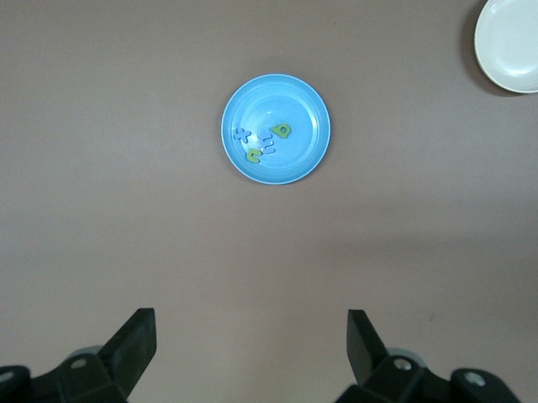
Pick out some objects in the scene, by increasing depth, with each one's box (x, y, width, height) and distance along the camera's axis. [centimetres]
- white plate: [475, 0, 63, 93], 58.1 cm
- green foam letter: [271, 123, 21, 16], 61.1 cm
- blue plate: [221, 74, 109, 111], 61.2 cm
- blue plus sign: [234, 128, 17, 16], 61.4 cm

